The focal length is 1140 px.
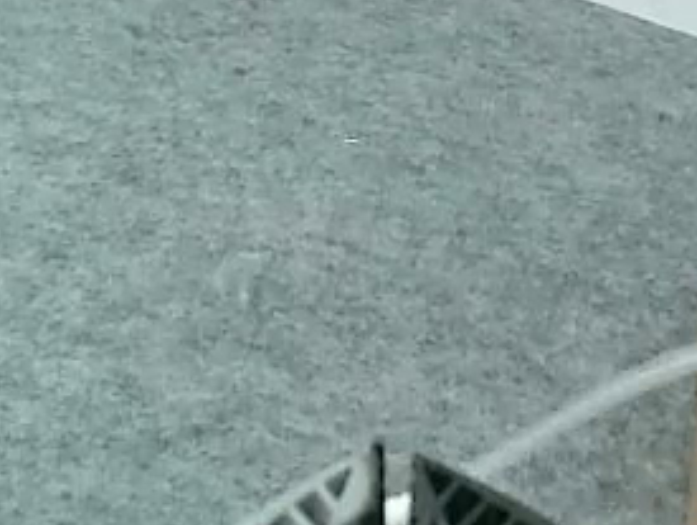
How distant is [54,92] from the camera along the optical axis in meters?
0.353

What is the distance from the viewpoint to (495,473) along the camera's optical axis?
0.856 feet

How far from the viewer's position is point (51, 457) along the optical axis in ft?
0.821

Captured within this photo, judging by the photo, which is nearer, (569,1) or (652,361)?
(652,361)

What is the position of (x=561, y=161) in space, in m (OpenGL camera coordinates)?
(0.068, 0.033, -0.365)

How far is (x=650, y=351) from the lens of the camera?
11.83 inches

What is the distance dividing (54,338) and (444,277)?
3.95 inches

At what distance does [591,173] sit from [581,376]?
0.309ft

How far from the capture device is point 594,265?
12.84 inches

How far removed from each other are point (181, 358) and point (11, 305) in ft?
0.137

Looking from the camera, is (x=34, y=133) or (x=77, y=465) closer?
(x=77, y=465)

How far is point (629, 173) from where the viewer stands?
0.364 meters

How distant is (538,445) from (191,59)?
0.180 metres

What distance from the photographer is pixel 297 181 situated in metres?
0.336

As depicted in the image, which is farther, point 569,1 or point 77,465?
point 569,1

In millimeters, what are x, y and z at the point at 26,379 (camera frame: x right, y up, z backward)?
(-70, -26, -266)

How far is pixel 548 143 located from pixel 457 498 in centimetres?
26.6

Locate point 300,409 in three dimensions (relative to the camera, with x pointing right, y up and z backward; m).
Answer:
(-0.011, -0.034, -0.268)

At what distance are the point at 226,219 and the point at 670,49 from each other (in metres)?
0.209

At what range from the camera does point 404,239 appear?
322 mm

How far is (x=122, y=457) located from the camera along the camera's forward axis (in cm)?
25.2
